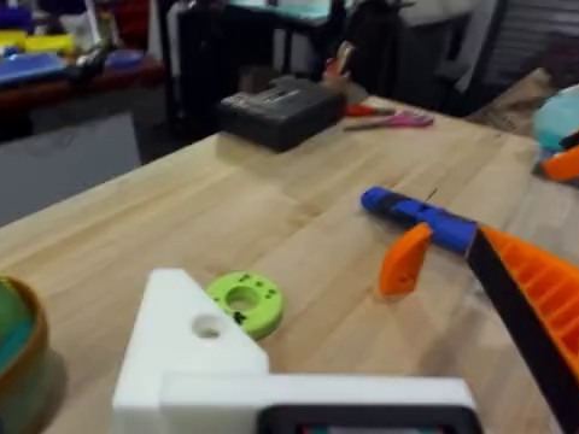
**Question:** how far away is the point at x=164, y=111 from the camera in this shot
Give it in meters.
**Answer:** 3.151 m or so.

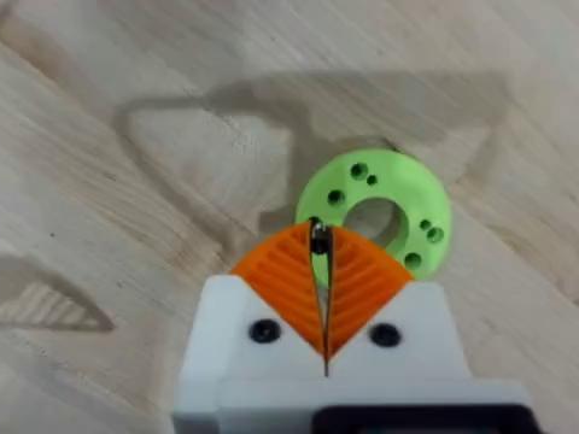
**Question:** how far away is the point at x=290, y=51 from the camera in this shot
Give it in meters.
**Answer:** 0.238 m or so.

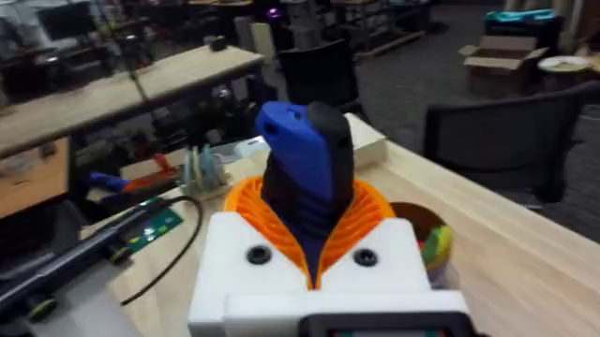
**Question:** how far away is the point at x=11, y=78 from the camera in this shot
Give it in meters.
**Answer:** 3.437 m or so.

